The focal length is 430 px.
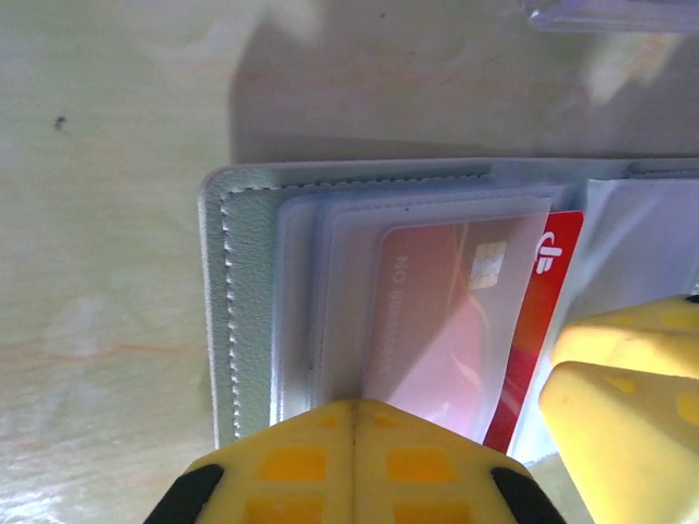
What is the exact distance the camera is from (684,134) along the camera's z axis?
11.5 centimetres

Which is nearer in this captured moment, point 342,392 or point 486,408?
point 342,392

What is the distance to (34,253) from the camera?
0.06 m

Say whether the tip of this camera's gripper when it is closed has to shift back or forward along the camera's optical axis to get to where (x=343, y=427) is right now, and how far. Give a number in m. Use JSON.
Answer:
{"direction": "back", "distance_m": 0.018}

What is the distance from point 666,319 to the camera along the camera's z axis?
110 mm

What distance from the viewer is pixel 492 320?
104 millimetres

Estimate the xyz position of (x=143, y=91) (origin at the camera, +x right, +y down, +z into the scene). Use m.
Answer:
(-0.029, -0.024, 0.061)

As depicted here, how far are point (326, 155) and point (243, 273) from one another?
0.085 ft

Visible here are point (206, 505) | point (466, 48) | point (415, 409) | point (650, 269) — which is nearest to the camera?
point (206, 505)

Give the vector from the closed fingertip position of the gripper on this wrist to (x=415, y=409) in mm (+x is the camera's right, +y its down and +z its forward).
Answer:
(15, 7, 10)

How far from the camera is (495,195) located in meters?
0.09

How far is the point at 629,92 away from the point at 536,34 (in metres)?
0.03

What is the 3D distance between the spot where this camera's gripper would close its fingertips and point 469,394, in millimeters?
36

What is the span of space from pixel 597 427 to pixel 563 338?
34 millimetres

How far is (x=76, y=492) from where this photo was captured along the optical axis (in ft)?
0.28

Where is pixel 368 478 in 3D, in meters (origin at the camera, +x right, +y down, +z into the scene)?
(0.003, 0.031, 0.061)

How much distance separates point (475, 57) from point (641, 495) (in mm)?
86

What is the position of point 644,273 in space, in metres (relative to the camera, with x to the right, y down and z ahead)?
(0.089, 0.004, 0.128)

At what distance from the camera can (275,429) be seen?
77 millimetres

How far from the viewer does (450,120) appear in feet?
0.27

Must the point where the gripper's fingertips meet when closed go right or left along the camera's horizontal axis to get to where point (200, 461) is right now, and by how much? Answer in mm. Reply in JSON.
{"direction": "left", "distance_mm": 24}

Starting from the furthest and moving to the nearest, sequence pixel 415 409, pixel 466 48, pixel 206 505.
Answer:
pixel 415 409 → pixel 466 48 → pixel 206 505

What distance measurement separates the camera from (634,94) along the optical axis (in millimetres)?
101

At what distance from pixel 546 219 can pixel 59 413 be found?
10.6cm

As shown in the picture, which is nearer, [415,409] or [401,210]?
[401,210]

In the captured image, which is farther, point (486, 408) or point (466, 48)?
point (486, 408)

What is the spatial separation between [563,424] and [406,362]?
38mm
